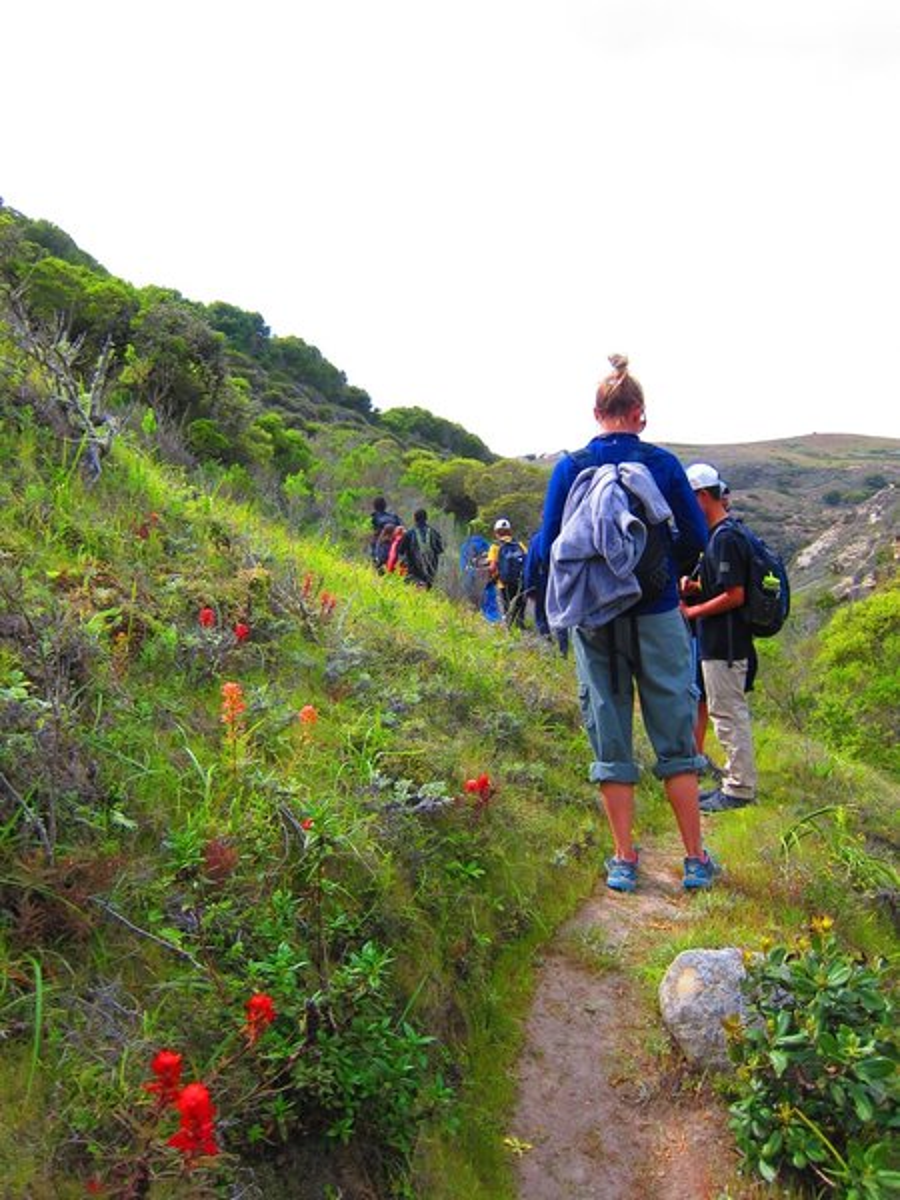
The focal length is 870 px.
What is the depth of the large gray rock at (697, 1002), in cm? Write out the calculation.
Endpoints: (702, 948), (702, 1068)
Real size ≈ 35.2 cm
Size in pixels = 1068 − 948 = 120 px
Depth = focal length × real size / size in pixels = 870 × 35.2 / 120 = 255.2 cm
